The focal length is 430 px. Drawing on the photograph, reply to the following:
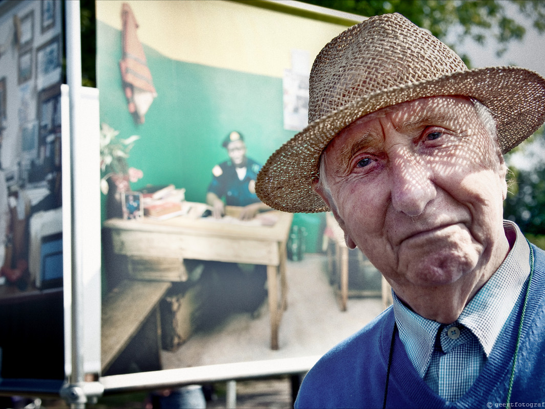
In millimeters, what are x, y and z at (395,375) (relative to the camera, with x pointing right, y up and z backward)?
(390, -541, -1363)

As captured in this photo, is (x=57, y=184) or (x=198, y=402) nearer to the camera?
(x=57, y=184)

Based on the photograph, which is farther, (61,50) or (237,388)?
(237,388)

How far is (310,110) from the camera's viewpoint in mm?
1481

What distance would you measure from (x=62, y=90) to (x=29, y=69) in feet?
1.50

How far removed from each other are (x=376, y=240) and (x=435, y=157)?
0.29m

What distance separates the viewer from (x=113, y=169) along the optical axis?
296cm

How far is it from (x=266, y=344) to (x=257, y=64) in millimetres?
2261

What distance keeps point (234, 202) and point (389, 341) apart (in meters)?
2.17

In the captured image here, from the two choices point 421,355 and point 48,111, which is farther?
point 48,111

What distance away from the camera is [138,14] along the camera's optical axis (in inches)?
121

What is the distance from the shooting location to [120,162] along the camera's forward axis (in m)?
3.00

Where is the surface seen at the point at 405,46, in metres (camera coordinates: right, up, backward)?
(0.39, 0.47, -1.27)

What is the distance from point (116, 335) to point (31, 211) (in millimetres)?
999

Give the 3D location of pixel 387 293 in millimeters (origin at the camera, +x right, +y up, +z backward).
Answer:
(1049, -811, -3906)

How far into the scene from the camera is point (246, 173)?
3486 millimetres

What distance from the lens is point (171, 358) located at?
10.1 feet

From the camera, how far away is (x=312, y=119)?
4.76ft

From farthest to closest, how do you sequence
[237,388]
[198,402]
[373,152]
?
1. [237,388]
2. [198,402]
3. [373,152]

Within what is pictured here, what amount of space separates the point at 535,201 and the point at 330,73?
12.2 metres

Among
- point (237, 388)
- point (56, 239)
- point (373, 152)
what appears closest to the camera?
point (373, 152)

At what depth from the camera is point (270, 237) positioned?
3.49 metres

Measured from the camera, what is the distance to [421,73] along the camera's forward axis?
1230 millimetres
